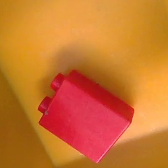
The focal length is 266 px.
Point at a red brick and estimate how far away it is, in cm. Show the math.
Location: (85, 115)
Edge pixels: (54, 94), (118, 138)
Apparent span = sqrt((118 - 54)^2 + (138 - 94)^2) = 78 px
True span: about 3.8 cm
Depth = focal length * true span / apparent span = 266 * 3.8 / 78 = 13.0 cm
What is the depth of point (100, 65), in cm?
13.6
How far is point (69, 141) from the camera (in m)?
0.137
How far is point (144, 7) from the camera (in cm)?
11.9
